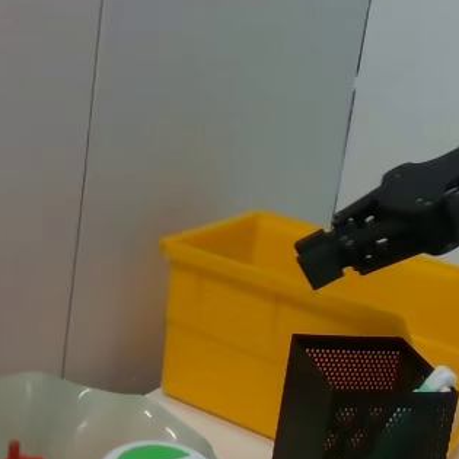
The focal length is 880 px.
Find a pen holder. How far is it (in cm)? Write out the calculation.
Location: (360, 439)
Edges: (279, 420), (448, 445)
Size in pixels = sqrt((448 - 279)^2 + (445 - 420)^2) = 171 px
Real size ≈ 9.1 cm
Depth = focal length * real size / size in pixels = 880 * 9.1 / 171 = 46.8 cm
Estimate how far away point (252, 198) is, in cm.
79.5
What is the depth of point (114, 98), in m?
0.60
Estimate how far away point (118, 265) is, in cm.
64.3
